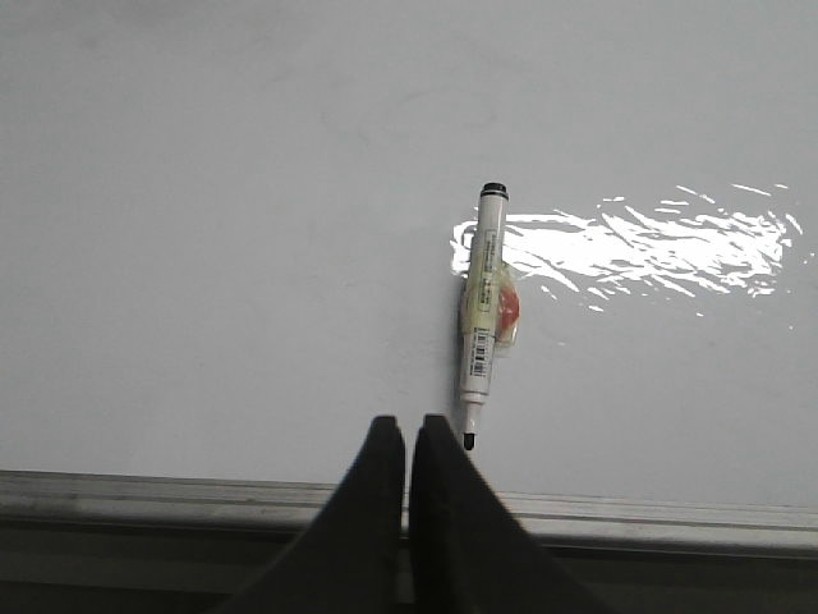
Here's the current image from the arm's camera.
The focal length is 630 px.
How far ahead of your fingertips is the white marker, counting only the way the gripper faces?
19.6 cm
Determine the left-right offset of the white marker from the fingertips.
Right 3.9 cm
